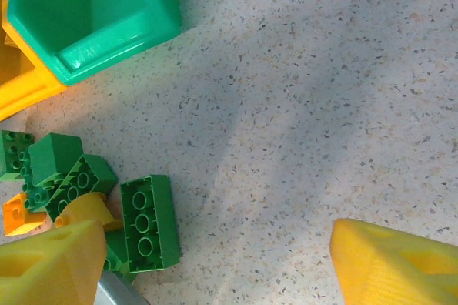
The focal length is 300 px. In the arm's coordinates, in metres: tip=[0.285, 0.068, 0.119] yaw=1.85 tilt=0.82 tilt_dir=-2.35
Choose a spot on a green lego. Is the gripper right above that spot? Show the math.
Green lego: pixel (151, 229)
Spot straight below the gripper: (297, 213)
Offset right in the picture ≈ -0.099 m
Offset up in the picture ≈ -0.011 m
Picture right, in the arm's axes = (cos(yaw), sin(yaw)) = (cos(1.85), sin(1.85)) = (-0.276, 0.961)
Picture up, in the arm's axes = (-sin(yaw), cos(yaw)) = (-0.961, -0.276)
Move = offset right × picture right + offset up × picture up = -0.099 × (-0.276, 0.961) + (-0.011) × (-0.961, -0.276) = (0.038, -0.092) m
New position = tip + move = (0.285, 0.068) + (0.038, -0.092) = (0.323, -0.024) m
Length of the move = √(0.038² + (-0.092)²) = 0.100 m
Lined up (within 0.02 m)? 0.100 ≥ 0.02, so no
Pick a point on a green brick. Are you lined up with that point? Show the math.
Green brick: pixel (55, 154)
Spot straight below the gripper: (297, 213)
Offset right in the picture ≈ -0.196 m
Offset up in the picture ≈ 0.047 m
Picture right, in the arm's axes = (cos(yaw), sin(yaw)) = (cos(1.85), sin(1.85)) = (-0.276, 0.961)
Picture up, in the arm's axes = (-sin(yaw), cos(yaw)) = (-0.961, -0.276)
Move = offset right × picture right + offset up × picture up = -0.196 × (-0.276, 0.961) + 0.047 × (-0.961, -0.276) = (0.009, -0.201) m
New position = tip + move = (0.285, 0.068) + (0.009, -0.201) = (0.294, -0.133) m
Length of the move = √(0.009² + (-0.201)²) = 0.201 m
Lined up (within 0.02 m)? 0.201 ≥ 0.02, so no
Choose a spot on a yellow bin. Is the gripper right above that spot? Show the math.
Yellow bin: pixel (15, 87)
Spot straight below the gripper: (297, 213)
Offset right in the picture ≈ -0.242 m
Offset up in the picture ≈ 0.111 m
Picture right, in the arm's axes = (cos(yaw), sin(yaw)) = (cos(1.85), sin(1.85)) = (-0.276, 0.961)
Picture up, in the arm's axes = (-sin(yaw), cos(yaw)) = (-0.961, -0.276)
Move = offset right × picture right + offset up × picture up = -0.242 × (-0.276, 0.961) + 0.111 × (-0.961, -0.276) = (-0.040, -0.263) m
New position = tip + move = (0.285, 0.068) + (-0.040, -0.263) = (0.245, -0.195) m
Length of the move = √((-0.040)² + (-0.263)²) = 0.266 m
Lined up (within 0.02 m)? 0.266 ≥ 0.02, so no
